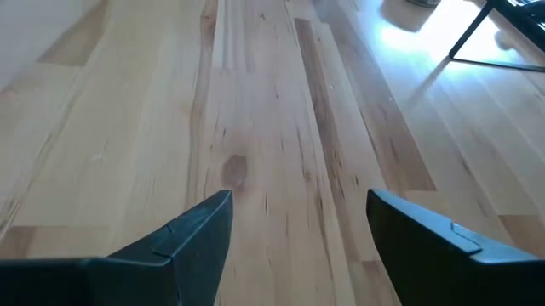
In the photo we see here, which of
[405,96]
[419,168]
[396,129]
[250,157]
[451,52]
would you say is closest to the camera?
[250,157]

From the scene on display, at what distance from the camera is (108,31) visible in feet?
0.788

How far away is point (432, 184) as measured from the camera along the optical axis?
214 mm

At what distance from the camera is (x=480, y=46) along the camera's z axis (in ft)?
1.295

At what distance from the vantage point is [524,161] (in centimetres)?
25.5

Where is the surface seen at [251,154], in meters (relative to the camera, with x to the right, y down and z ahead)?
(-0.019, 0.000, 0.194)

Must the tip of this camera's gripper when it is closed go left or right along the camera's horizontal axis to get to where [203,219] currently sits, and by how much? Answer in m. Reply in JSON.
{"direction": "left", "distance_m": 0.032}

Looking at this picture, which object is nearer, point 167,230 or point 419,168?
point 167,230

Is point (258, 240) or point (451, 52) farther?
point (451, 52)

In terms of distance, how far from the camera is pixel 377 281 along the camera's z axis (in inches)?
6.26

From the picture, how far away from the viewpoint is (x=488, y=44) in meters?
0.403

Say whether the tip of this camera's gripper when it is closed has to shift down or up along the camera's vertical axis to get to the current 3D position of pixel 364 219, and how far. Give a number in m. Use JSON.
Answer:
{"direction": "down", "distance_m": 0.024}

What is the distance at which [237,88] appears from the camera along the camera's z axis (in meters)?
0.231

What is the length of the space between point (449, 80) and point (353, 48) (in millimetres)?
116

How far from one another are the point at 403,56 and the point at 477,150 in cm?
14.1

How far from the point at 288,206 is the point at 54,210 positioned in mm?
128

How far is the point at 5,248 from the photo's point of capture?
13.0 centimetres

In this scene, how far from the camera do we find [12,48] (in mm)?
205

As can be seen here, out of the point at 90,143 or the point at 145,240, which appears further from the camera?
the point at 90,143

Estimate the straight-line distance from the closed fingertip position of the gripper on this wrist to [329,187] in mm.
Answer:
85

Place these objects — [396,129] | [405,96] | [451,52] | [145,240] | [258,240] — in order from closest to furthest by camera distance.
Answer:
[145,240], [258,240], [396,129], [405,96], [451,52]

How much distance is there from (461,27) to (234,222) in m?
0.466

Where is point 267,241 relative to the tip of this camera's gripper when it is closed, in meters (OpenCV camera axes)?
(-0.017, 0.032, 0.050)

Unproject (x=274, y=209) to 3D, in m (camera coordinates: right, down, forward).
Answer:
(-0.003, 0.034, 0.172)

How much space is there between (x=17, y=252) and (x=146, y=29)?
8.03 inches

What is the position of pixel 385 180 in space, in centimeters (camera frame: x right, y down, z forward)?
(7.9, 1.9, 20.6)

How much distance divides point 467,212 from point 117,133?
0.253 meters
